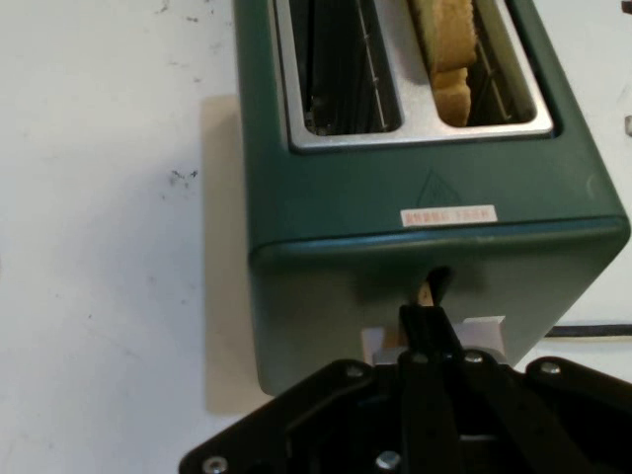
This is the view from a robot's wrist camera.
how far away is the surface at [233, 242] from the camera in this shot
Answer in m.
~0.366 meters
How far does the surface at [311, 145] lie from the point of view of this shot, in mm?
~201 millimeters
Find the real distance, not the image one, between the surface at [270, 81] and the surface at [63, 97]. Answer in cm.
~25.8 centimeters
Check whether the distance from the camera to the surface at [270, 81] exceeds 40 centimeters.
no
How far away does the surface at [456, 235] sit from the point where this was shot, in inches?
~7.4 inches
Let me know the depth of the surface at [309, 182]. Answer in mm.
~195 millimeters
